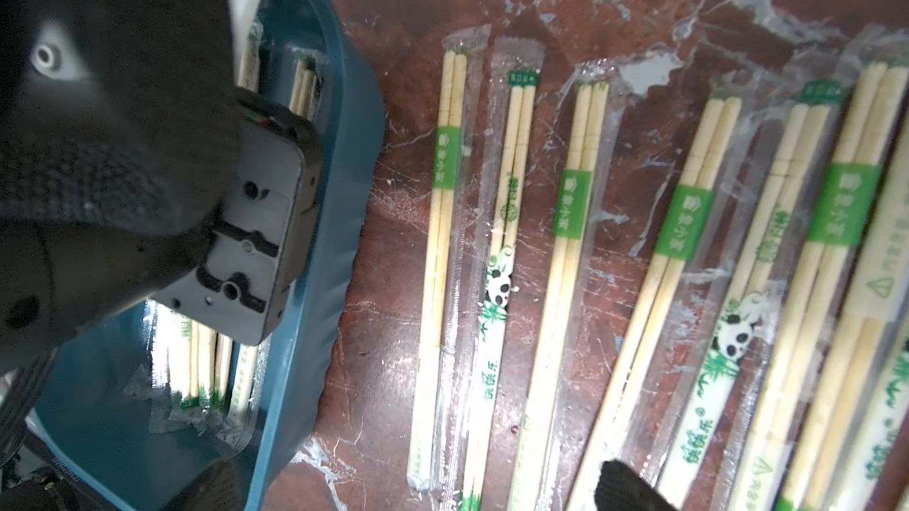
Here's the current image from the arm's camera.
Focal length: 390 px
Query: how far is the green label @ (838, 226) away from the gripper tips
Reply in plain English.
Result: The green label @ (838, 226) sits 0.167 m from the gripper's fingertips.
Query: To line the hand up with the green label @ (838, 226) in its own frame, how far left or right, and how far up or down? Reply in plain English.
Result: To center the green label @ (838, 226) on the tool axis, the gripper moves 0.149 m right and 0.034 m up.
